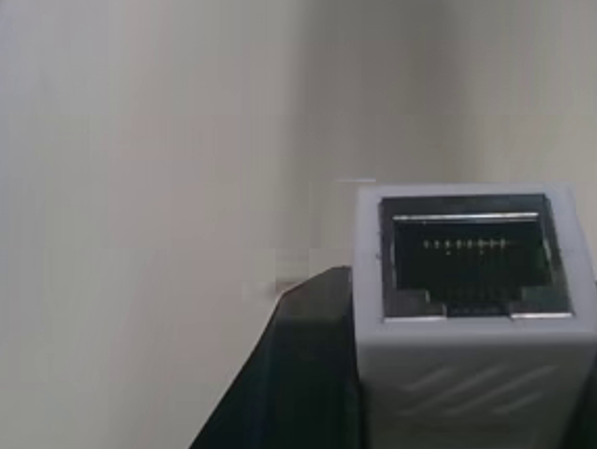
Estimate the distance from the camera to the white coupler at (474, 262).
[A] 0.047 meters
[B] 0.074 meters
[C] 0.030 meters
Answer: B
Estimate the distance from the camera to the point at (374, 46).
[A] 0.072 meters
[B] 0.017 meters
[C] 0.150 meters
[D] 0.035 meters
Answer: C
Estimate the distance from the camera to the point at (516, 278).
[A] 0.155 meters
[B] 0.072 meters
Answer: B
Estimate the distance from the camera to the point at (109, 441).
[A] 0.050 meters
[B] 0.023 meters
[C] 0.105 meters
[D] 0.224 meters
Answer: C
